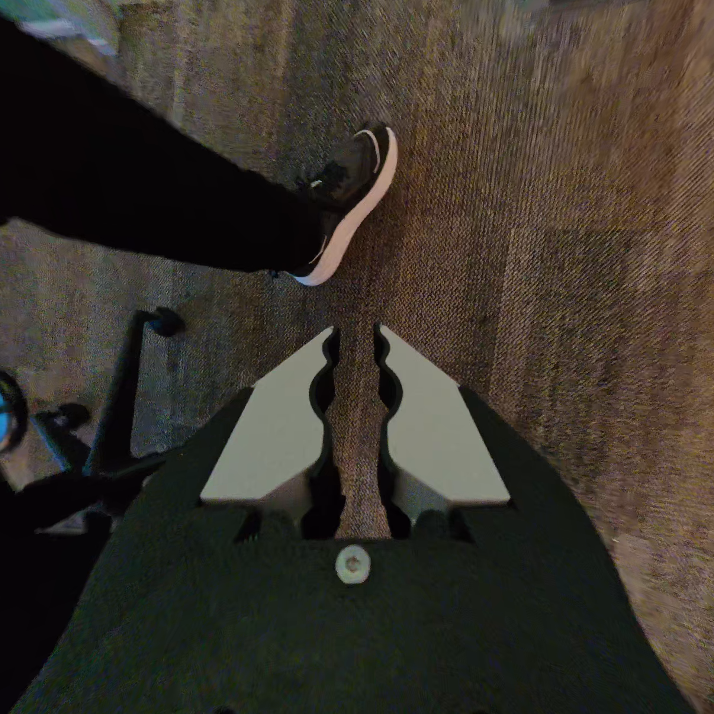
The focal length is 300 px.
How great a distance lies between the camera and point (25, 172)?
0.787ft

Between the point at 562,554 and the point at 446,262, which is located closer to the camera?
the point at 562,554

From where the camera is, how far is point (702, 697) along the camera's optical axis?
54.4cm

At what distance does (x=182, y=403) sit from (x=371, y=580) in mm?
832

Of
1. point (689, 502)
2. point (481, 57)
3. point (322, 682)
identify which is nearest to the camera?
point (322, 682)

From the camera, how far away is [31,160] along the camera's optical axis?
23.8cm

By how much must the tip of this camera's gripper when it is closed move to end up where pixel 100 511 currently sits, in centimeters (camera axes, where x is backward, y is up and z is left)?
(-47.2, -33.7, 53.6)

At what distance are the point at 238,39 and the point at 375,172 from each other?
49.1 cm

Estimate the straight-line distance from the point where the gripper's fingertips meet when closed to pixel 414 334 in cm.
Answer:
48.5

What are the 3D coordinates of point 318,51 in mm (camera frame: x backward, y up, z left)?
(-635, 647, 81)

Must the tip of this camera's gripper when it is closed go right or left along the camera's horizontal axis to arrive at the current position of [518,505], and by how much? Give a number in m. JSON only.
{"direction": "right", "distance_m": 0.033}

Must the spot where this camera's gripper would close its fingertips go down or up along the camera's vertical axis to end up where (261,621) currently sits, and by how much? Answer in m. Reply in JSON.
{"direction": "down", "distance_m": 0.053}

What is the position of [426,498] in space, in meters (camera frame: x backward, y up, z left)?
(-0.066, -0.031, -0.015)

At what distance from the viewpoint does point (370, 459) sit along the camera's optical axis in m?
0.654

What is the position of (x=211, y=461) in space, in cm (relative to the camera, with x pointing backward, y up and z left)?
(-7.0, -2.5, 3.4)

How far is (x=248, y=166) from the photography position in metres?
0.682

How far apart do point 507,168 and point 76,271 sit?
1.063 m

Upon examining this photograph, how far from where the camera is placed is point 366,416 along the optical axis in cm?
65.1

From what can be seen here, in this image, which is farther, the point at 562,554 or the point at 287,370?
the point at 287,370

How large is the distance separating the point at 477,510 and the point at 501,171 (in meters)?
0.689

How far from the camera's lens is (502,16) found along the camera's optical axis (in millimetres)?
559

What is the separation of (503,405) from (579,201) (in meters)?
0.402

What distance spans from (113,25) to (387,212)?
0.821m

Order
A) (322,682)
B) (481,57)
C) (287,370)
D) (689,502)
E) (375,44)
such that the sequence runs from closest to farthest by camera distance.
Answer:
(322,682)
(287,370)
(689,502)
(481,57)
(375,44)

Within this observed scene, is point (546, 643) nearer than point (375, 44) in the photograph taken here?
Yes

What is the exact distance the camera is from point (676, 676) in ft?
1.806

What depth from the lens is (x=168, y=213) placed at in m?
0.329
